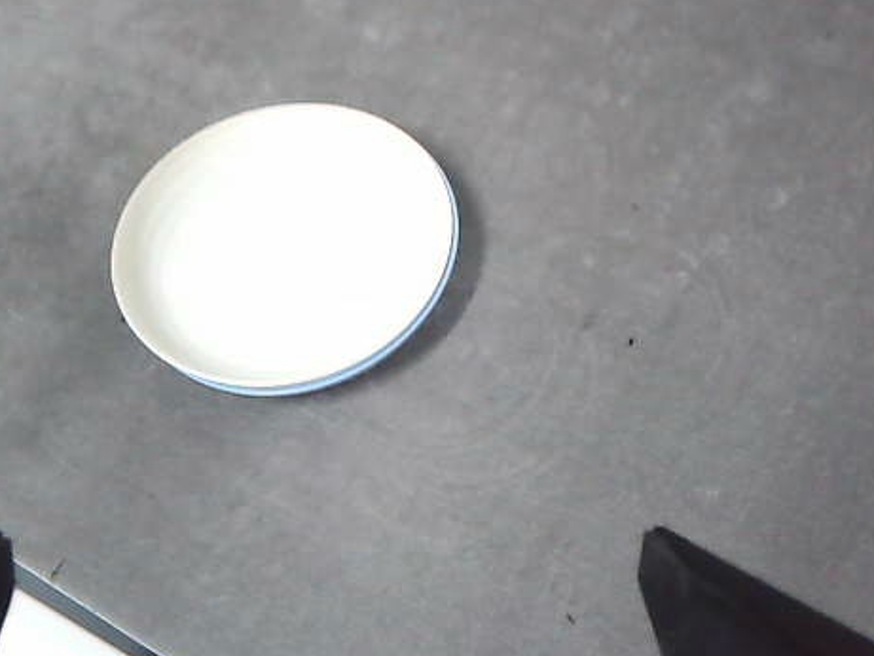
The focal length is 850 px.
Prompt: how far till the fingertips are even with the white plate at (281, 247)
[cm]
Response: 40.5

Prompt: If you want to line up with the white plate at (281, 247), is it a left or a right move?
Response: left

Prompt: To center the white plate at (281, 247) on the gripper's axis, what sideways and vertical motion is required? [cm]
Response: 2.7 left and 5.7 down

